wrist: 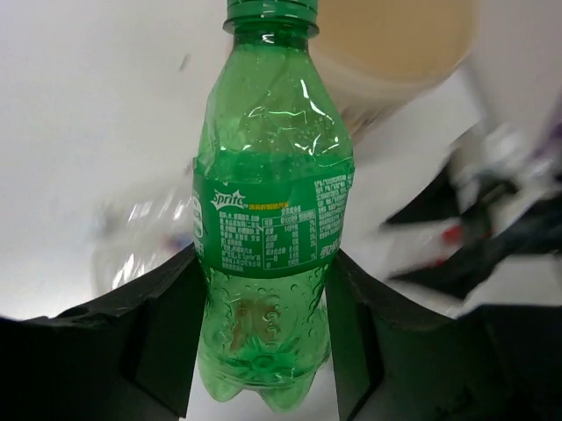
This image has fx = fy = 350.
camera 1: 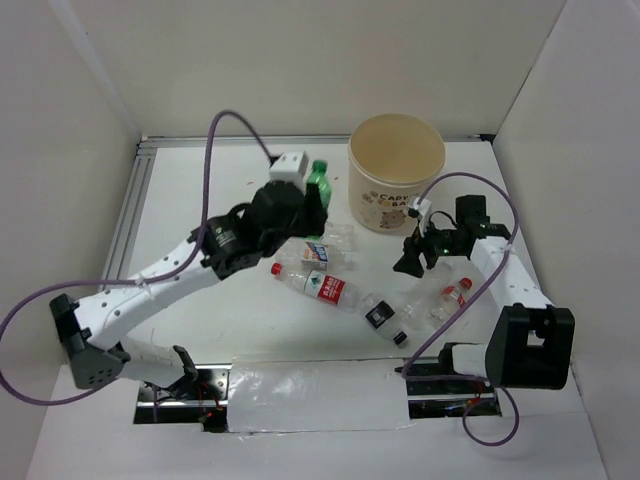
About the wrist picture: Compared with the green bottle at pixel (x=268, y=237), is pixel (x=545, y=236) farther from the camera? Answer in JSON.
{"answer": true}
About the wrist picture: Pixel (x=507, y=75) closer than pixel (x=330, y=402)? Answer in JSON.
{"answer": false}
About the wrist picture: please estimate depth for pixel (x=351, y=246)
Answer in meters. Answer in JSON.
{"answer_m": 0.493}
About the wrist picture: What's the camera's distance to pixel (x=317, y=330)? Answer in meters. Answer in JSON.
{"answer_m": 0.134}
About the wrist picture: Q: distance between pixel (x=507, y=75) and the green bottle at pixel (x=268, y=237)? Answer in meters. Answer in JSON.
{"answer_m": 0.717}
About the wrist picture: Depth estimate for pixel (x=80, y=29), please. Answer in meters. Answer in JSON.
{"answer_m": 0.444}
